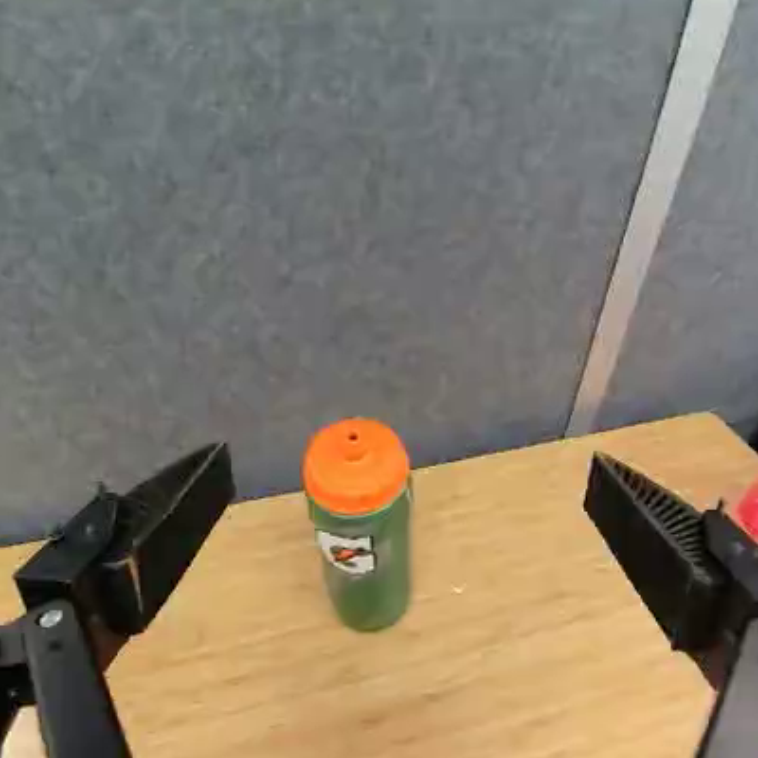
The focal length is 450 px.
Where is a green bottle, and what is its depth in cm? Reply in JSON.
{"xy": [355, 465], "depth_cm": 28.9}
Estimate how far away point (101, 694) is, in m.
0.09
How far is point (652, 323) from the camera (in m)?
0.52
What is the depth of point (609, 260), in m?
0.45
